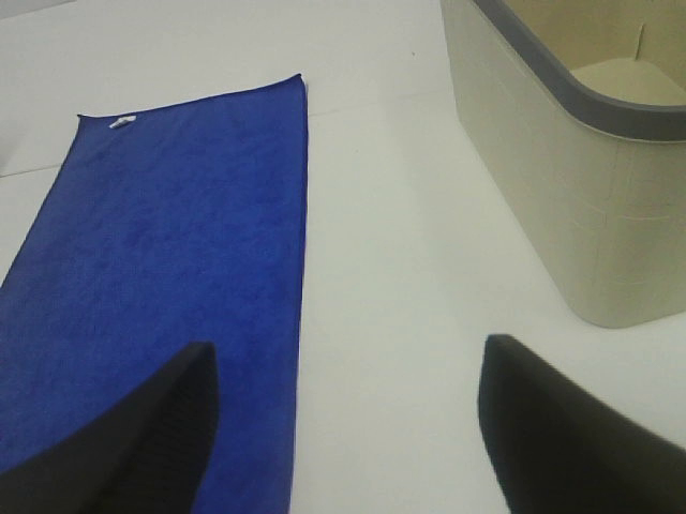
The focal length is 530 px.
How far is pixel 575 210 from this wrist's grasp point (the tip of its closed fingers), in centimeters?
24.6

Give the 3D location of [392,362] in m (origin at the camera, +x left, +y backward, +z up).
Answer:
(-0.038, -0.407, -0.094)

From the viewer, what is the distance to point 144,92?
696 mm

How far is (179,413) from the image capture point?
0.313 ft

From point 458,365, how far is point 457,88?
262 millimetres

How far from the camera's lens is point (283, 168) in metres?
0.554

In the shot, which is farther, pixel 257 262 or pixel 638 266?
pixel 257 262

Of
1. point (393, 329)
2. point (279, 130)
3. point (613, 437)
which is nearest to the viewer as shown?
point (613, 437)

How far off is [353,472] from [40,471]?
12.76 inches

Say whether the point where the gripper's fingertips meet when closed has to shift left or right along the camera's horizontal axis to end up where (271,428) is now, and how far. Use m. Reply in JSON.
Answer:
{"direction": "left", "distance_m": 0.052}

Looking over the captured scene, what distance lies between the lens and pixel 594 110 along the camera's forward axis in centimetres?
24.5

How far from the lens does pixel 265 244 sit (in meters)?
0.496

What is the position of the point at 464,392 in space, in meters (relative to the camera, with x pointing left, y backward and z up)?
(-0.086, -0.382, -0.109)

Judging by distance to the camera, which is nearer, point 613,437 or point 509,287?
point 613,437

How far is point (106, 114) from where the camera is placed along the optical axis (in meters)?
0.679

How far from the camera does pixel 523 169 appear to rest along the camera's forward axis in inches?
15.34

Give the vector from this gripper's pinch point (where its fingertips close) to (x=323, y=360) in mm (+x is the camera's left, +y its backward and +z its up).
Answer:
(16, -300, -64)

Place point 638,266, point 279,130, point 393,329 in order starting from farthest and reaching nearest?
1. point 279,130
2. point 393,329
3. point 638,266

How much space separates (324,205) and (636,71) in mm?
327

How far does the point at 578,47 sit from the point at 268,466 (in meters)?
0.471

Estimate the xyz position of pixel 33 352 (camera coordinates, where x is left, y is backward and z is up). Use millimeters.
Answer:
(271, -474, -100)

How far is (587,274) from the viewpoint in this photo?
35.0 centimetres

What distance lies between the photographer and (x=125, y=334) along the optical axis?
0.466 meters

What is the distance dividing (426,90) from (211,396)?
0.539 m

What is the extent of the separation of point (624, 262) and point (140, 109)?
0.574 metres

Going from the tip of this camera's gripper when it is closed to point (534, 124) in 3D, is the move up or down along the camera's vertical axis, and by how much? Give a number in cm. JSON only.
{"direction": "up", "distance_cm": 10.0}
